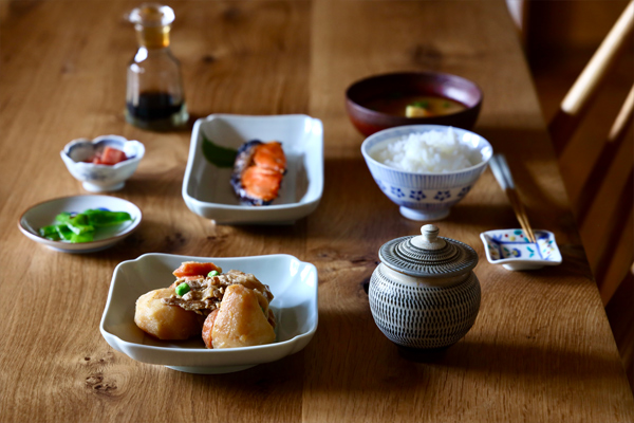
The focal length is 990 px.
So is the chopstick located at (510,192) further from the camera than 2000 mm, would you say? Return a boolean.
False
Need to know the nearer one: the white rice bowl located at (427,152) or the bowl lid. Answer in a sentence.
The bowl lid is closer to the camera.
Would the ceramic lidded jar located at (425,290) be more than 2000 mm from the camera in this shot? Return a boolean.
False
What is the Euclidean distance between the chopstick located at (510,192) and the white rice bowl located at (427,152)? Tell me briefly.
Around 98 mm.
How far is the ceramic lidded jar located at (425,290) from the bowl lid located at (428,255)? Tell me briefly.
Somewhere around 24 mm.
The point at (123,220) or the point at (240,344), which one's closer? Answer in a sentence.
The point at (240,344) is in front.
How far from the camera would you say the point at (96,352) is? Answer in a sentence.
I'd estimate 741 mm.
